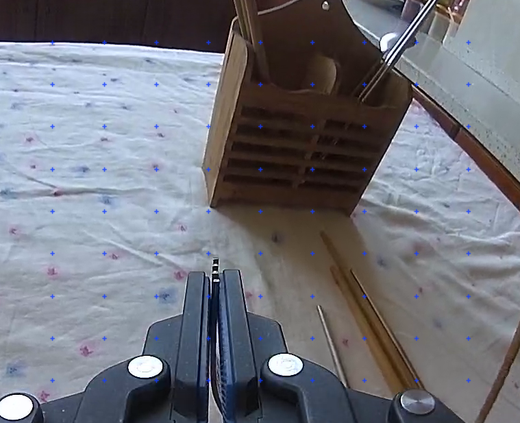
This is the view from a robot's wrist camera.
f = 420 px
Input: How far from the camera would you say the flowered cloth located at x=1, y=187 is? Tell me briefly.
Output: Its depth is about 12.5 inches.
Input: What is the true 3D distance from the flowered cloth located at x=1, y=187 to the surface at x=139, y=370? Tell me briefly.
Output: approx 12.4 inches
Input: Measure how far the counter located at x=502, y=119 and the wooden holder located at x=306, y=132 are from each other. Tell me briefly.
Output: About 23.0 inches.
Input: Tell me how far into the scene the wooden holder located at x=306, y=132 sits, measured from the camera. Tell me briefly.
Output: I'd say 14.0 inches.
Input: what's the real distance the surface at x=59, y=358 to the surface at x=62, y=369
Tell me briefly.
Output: Around 0.3 inches.
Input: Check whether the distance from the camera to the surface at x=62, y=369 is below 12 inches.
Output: Yes
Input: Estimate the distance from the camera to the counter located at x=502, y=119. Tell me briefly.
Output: About 28.6 inches.
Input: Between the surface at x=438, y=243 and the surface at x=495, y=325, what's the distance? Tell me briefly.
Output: I get 4.6 inches.
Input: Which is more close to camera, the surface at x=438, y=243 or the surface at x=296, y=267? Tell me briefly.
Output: The surface at x=296, y=267, I think.
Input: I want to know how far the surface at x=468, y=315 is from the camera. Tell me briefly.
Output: About 14.9 inches.
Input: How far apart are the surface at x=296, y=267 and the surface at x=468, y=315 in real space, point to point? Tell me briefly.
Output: ~7.3 inches
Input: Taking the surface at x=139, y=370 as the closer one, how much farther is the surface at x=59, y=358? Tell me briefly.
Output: I'd say 6.3 inches.
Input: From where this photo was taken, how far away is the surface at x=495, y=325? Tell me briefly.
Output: Its depth is about 14.8 inches.
